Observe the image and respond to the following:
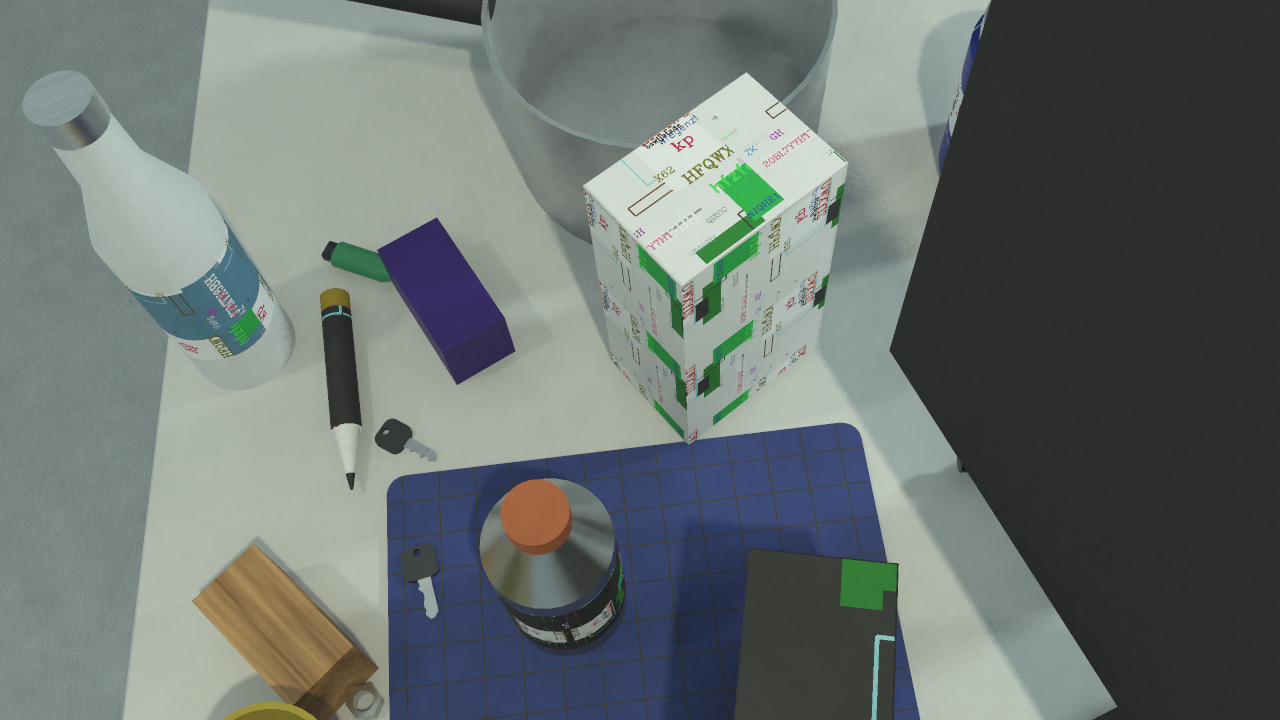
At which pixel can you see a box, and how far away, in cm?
[716, 252], 51.6 cm

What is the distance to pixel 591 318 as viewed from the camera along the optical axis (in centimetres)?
71.2

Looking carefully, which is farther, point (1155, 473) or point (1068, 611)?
point (1068, 611)

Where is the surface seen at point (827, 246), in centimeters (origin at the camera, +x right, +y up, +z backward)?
(9.3, 5.6, -59.1)

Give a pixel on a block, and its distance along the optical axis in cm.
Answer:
[284, 635], 58.4 cm

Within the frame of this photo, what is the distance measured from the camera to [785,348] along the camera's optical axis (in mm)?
660

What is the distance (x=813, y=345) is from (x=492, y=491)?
201 mm

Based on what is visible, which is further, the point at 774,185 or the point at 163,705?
the point at 163,705

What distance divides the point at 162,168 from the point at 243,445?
0.18 meters

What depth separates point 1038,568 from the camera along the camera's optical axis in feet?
1.56

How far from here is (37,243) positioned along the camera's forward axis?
1668 millimetres

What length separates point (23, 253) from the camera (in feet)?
5.45

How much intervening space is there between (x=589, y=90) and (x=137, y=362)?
3.367 feet

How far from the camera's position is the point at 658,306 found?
1.821 feet

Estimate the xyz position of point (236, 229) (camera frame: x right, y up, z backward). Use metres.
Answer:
(-0.255, 0.083, -0.755)

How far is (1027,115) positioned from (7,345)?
1578mm

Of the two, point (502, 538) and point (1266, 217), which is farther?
point (502, 538)

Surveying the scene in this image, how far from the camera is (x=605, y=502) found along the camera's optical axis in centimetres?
65.7

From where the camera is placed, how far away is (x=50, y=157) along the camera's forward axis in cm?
173.5
